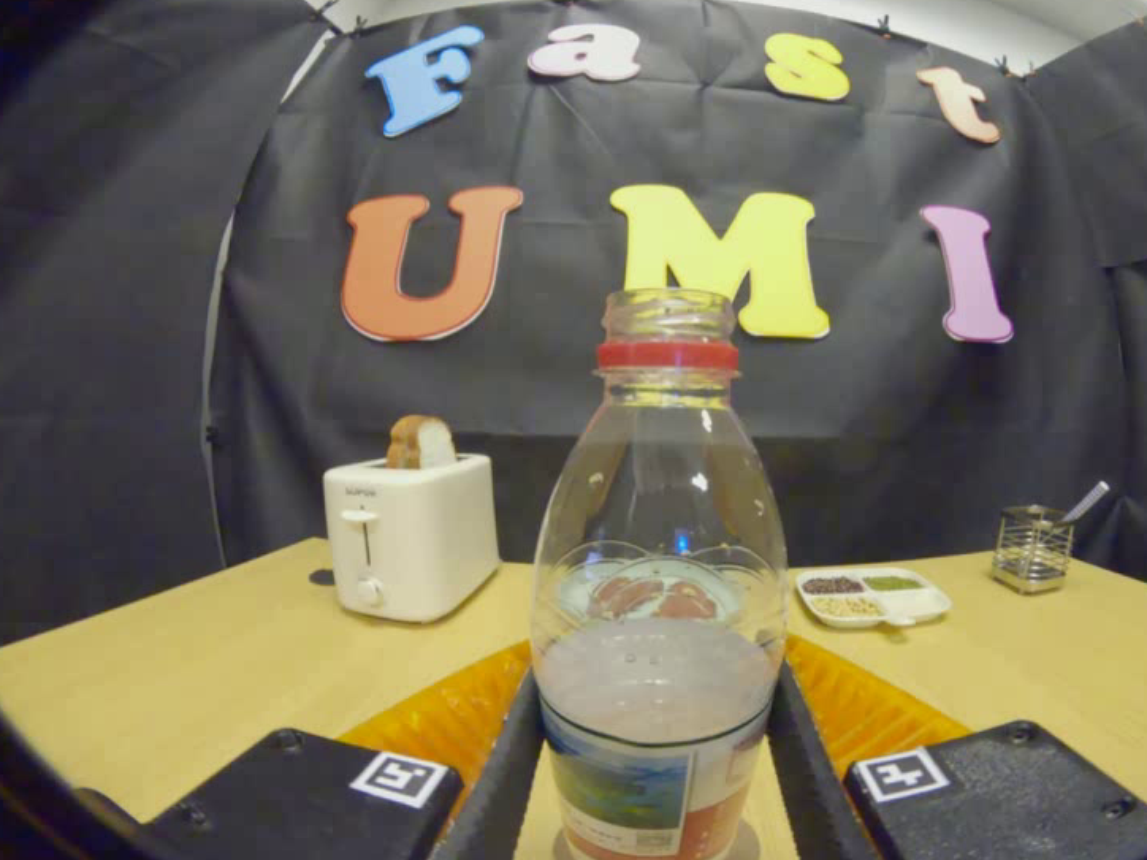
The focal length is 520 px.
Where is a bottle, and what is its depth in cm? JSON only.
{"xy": [661, 536], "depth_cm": 9.7}
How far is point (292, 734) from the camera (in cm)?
6.5
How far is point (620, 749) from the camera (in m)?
0.093
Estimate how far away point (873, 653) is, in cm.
38.1
